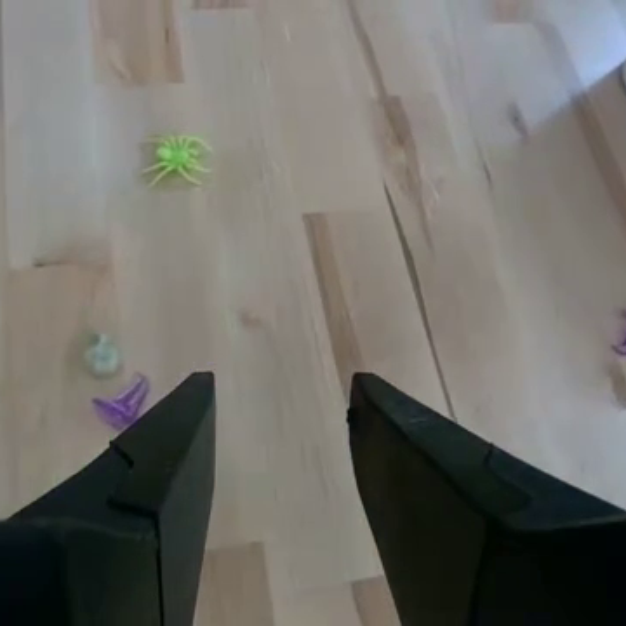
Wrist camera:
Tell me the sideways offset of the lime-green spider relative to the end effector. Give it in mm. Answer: Best guess: 39 mm to the left.
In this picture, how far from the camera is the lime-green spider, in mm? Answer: Roughly 266 mm.
